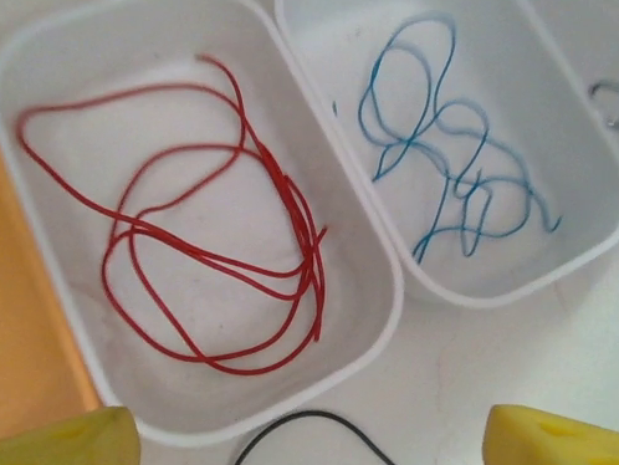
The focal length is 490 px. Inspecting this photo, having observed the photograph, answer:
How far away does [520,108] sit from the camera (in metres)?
0.35

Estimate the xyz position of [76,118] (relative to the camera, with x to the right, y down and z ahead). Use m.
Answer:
(-0.152, -0.074, 0.317)

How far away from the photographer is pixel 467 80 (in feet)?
1.23

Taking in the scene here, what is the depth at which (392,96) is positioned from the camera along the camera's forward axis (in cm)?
36.2

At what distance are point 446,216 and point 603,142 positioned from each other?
10.5 cm

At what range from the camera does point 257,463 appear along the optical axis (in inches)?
11.15

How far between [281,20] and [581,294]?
27.5 cm

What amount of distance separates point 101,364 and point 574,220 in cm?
30.8

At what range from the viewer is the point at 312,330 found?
0.999ft

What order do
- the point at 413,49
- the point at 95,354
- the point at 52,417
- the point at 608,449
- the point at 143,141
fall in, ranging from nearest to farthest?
the point at 608,449 < the point at 95,354 < the point at 52,417 < the point at 143,141 < the point at 413,49

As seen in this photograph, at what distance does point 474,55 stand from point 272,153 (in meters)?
0.17

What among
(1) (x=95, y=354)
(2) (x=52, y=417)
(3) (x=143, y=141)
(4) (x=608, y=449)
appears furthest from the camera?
(3) (x=143, y=141)

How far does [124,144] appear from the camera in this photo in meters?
0.32

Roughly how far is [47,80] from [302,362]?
0.23 meters

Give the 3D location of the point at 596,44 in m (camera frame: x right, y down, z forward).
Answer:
(0.238, -0.157, 0.412)

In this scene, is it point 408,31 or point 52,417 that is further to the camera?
point 408,31

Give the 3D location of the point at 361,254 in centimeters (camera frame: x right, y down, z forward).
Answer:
(3.0, 1.3, 29.0)

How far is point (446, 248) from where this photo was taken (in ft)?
1.10

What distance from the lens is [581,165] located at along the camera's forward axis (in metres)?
0.33

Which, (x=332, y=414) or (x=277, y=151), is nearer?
(x=332, y=414)

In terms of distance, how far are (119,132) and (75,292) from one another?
0.12 metres

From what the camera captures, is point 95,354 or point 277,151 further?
point 277,151

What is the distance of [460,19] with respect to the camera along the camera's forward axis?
1.216 ft
